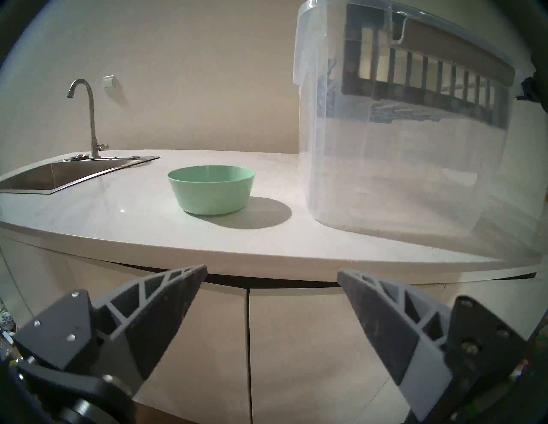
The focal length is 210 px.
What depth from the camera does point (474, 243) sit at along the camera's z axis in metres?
0.218

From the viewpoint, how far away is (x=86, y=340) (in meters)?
0.041

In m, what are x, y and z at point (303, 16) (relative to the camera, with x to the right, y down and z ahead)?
(0.031, -0.195, 0.178)

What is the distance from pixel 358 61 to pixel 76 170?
3.048 feet

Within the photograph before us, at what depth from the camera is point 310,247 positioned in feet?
0.665

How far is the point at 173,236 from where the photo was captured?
0.210 m

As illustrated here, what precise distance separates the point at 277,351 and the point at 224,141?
111.6cm

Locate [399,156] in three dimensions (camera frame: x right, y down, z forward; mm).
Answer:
(133, -57, 207)

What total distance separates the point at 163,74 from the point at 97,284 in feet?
4.001

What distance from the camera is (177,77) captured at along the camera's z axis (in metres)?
1.019

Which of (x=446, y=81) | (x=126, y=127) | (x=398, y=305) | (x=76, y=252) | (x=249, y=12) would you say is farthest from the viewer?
(x=126, y=127)

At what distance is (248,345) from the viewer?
0.693 ft

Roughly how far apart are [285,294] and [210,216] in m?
0.138

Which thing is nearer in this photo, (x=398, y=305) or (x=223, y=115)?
(x=398, y=305)

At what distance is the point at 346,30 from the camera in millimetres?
158

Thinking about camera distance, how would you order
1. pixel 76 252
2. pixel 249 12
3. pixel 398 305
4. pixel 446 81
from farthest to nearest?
pixel 249 12, pixel 76 252, pixel 446 81, pixel 398 305

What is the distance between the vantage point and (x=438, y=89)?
0.170 metres

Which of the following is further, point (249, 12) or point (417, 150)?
point (249, 12)

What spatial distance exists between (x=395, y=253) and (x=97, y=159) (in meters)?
0.907

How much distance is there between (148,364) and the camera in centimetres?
6.3

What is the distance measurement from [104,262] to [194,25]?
4.154 ft

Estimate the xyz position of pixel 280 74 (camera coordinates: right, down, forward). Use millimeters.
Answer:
(38, -701, 1008)

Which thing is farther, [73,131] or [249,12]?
[73,131]
